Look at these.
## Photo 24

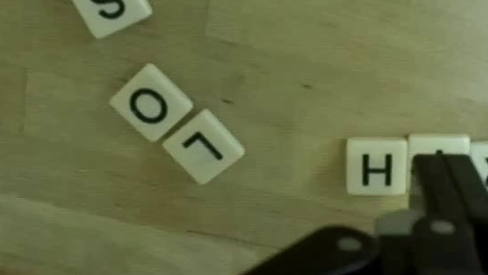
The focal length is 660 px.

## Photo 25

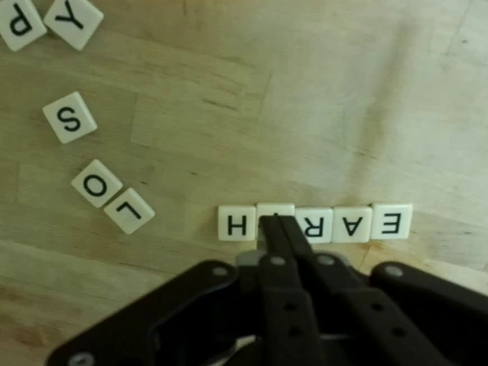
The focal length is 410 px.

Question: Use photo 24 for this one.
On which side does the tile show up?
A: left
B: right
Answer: A

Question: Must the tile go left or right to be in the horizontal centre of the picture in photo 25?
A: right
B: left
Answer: A

